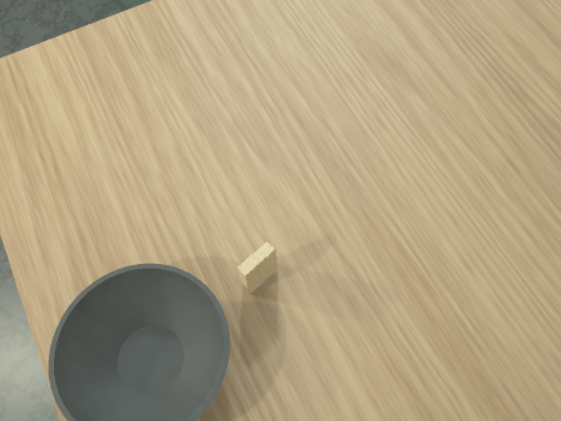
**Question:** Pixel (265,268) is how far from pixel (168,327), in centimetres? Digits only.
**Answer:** 11.0

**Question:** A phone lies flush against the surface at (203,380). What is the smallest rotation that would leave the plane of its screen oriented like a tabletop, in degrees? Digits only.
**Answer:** 45

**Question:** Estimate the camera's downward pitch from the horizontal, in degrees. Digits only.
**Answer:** 64

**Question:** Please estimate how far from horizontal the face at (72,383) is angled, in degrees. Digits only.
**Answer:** 49

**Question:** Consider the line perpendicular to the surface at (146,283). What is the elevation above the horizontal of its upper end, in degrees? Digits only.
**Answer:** 42

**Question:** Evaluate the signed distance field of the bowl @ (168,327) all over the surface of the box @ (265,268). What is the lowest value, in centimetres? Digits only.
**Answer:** 3.0

